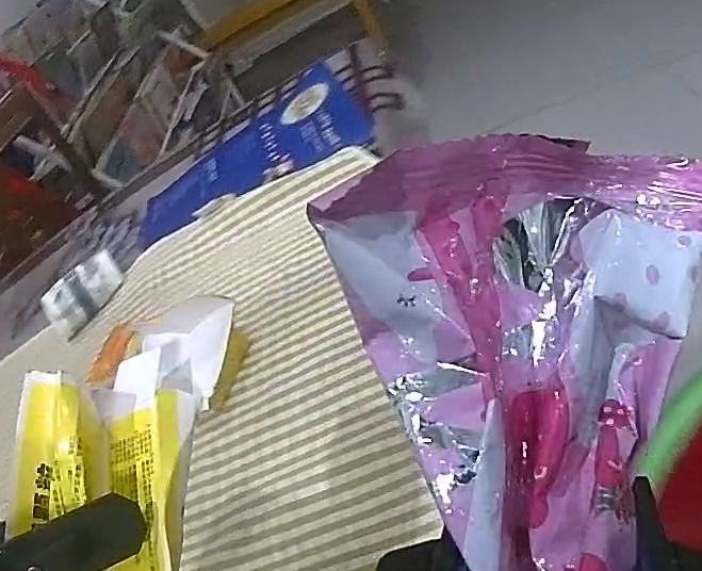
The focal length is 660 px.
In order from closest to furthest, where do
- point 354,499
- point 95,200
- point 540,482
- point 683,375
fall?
point 540,482, point 354,499, point 683,375, point 95,200

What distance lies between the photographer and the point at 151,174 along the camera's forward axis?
0.829 meters

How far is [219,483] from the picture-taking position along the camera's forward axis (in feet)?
1.265

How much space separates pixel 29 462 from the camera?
0.631 ft

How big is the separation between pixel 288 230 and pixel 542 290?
0.442 meters

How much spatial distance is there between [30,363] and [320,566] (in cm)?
49.4

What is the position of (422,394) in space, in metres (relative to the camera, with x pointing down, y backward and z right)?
(0.017, -0.100, 0.011)

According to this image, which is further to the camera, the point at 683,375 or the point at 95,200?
the point at 95,200

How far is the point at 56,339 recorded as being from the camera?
2.146ft

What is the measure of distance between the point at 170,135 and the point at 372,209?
1.687 m

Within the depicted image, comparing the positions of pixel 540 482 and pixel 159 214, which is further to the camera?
pixel 159 214

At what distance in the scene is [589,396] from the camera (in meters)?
0.094

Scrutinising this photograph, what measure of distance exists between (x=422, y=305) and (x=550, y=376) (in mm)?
23

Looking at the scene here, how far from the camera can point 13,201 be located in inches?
44.80

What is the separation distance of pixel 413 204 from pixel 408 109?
54.1 centimetres

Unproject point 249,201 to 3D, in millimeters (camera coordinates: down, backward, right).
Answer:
(-73, -570, -91)

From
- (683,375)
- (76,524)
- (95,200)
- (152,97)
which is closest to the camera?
(76,524)

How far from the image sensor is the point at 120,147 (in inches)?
56.82

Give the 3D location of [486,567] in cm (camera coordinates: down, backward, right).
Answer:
(4.1, -8.8, 1.8)

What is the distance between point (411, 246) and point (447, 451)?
0.104 feet

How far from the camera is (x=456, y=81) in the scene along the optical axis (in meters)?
2.239

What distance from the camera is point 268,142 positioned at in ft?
2.157

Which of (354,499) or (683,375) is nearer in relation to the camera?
(354,499)
